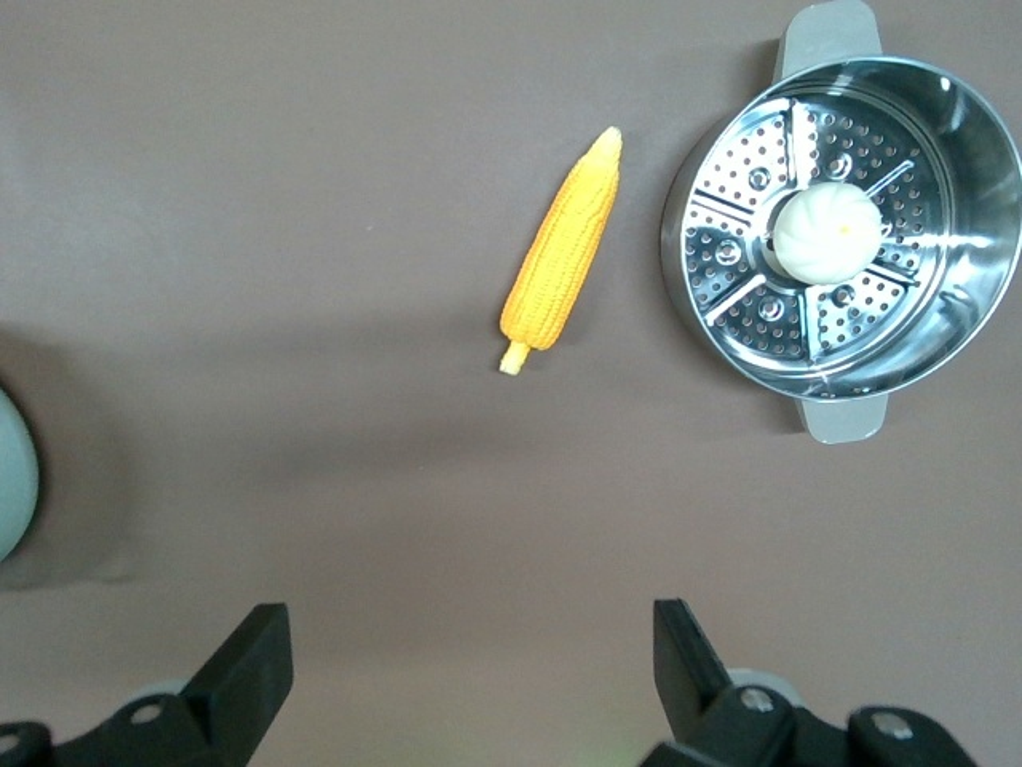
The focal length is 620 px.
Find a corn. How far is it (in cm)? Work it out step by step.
Position in the image: (566, 243)
Edges: (508, 372), (617, 129)
Span in the image = sqrt((617 - 508)^2 + (372 - 129)^2) = 266 px
True span ≈ 20.8 cm
Distance from the camera = focal length * true span / span in the image = 620 * 20.8 / 266 = 48.5 cm
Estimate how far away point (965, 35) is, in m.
0.472
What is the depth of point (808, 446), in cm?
55.2
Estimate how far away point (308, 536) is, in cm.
58.8
